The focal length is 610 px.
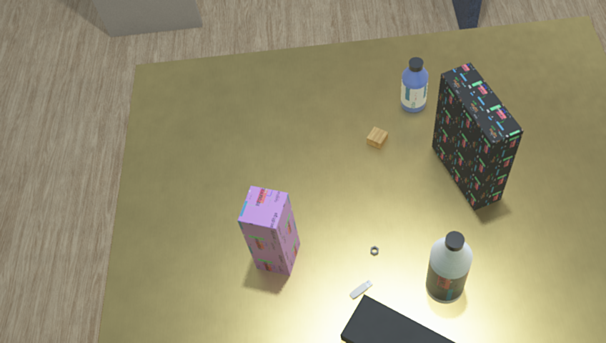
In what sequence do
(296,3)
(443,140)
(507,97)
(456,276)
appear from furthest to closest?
(296,3) → (507,97) → (443,140) → (456,276)

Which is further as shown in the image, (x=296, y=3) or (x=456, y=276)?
(x=296, y=3)

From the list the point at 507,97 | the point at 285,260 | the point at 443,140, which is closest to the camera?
the point at 285,260

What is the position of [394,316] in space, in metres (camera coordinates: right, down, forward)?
(0.160, 0.254, 1.071)

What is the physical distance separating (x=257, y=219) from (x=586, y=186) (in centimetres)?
66.0

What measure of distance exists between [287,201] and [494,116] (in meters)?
0.378

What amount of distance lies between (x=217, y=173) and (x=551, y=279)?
69.0 centimetres

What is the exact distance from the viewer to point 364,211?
1223 mm

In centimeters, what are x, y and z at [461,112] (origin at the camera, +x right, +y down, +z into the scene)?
(27.8, -10.4, 107.9)

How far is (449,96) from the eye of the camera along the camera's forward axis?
1.103 meters

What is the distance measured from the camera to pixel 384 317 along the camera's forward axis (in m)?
1.072

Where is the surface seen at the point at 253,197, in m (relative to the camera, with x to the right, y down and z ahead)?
(-0.084, 0.044, 1.039)

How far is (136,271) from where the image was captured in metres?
1.203

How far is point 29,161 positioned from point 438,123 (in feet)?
5.681

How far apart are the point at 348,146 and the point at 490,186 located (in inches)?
12.46

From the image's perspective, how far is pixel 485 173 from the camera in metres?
1.087

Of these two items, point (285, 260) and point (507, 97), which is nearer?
point (285, 260)

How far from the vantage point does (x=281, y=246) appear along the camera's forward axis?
1.061 m

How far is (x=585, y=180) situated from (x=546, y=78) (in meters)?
0.267

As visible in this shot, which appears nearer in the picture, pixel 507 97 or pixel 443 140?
pixel 443 140

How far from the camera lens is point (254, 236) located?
1.051 metres

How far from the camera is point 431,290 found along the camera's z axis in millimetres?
1088

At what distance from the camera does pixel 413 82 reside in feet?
4.157
